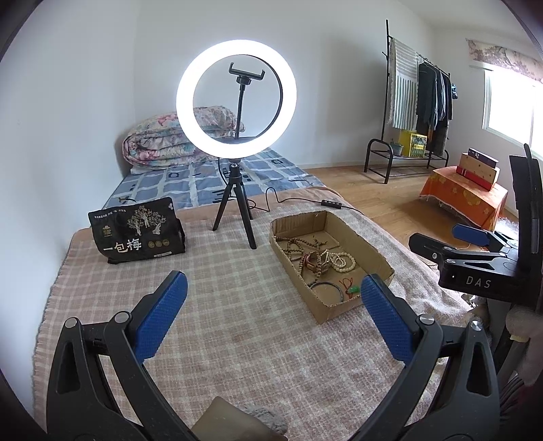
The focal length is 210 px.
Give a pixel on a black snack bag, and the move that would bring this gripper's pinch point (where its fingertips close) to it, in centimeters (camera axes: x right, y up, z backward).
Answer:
(136, 234), offset (-32.0, -1.4, -28.6)

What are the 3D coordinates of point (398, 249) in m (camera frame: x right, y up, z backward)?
(0.333, -0.094, -0.474)

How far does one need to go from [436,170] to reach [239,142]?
1710 mm

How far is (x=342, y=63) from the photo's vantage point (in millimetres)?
1571

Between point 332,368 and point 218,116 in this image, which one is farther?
point 218,116

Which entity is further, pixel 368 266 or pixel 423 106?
pixel 423 106

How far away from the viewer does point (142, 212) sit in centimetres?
40.2

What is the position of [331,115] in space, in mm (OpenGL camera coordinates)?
(574, 953, -1826)

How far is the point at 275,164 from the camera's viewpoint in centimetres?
115.0

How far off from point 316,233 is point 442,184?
4.743 feet

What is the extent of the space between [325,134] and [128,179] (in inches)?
68.36

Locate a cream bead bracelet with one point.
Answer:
[344, 261]

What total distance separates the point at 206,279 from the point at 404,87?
2257 mm

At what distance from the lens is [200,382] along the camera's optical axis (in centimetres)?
21.9

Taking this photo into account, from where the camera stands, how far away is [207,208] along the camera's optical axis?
660 mm

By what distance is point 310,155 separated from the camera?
77.68 inches

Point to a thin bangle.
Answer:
(328, 288)

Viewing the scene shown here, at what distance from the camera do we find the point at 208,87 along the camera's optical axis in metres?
1.367

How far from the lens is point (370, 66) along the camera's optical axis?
1.654 meters

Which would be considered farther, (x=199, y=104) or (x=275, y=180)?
(x=199, y=104)

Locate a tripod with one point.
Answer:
[236,92]

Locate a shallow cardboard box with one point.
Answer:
(377, 253)
